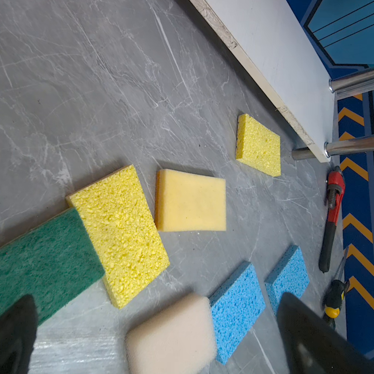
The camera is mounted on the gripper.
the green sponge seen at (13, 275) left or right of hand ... left
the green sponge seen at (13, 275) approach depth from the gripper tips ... 7.5 centimeters
